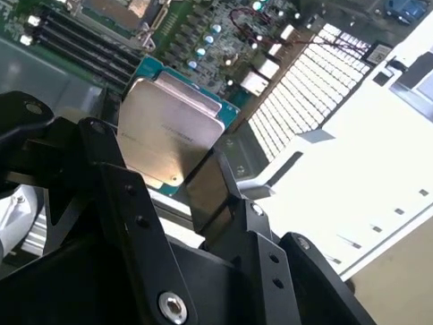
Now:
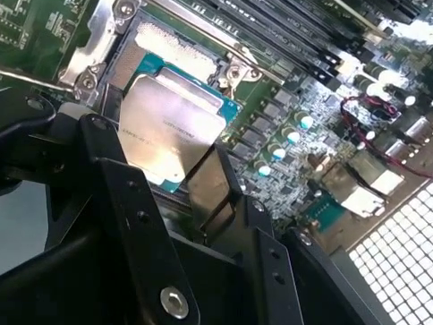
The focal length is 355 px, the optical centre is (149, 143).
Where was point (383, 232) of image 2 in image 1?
[267, 103]
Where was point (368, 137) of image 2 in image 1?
[258, 38]
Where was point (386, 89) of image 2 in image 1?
[269, 8]
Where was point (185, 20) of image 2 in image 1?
out of view
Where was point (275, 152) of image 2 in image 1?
[198, 51]
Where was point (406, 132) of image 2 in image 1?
[282, 36]
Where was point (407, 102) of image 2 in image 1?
[282, 16]
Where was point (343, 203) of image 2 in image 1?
[241, 84]
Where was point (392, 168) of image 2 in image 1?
[274, 61]
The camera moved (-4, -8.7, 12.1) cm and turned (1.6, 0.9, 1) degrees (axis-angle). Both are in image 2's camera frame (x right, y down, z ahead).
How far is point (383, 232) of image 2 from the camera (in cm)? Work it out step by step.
In image 1: (267, 103)
Lens distortion: small
Without the rotation = (267, 103) rotated by (-1.6, -0.9, -1) degrees = (260, 111)
Parallax in x = 260 - 383 = -123 px
Pixels from centre = 260 - 149 = 111 px
Depth = (focal length * move right - pixels from centre * move ahead) / parallax = (355 * (-4) - 111 * 12.1) / (-123) = (-1420 - 1343.1) / (-123) = -2763.1 / (-123) = 22.5 cm
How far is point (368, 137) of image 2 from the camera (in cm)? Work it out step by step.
In image 1: (258, 38)
Lens distortion: small
Without the rotation = (258, 38) rotated by (-1.6, -0.9, -1) degrees = (249, 47)
Parallax in x = 249 - 368 = -119 px
Pixels from centre = 249 - 149 = 100 px
Depth = (focal length * move right - pixels from centre * move ahead) / parallax = (355 * (-4) - 100 * 12.1) / (-119) = (-1420 - 1210) / (-119) = -2630 / (-119) = 22.1 cm
